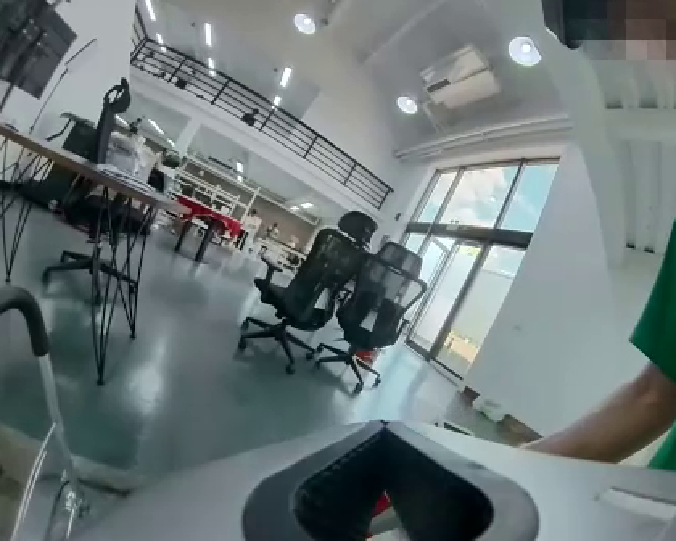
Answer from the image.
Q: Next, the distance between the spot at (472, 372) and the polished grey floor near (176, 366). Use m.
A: 3.35 metres
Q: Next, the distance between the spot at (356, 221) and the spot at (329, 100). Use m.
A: 5.93 metres
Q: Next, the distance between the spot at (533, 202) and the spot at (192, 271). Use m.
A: 5.23 metres
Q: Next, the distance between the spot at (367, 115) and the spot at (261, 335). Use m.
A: 6.69 metres
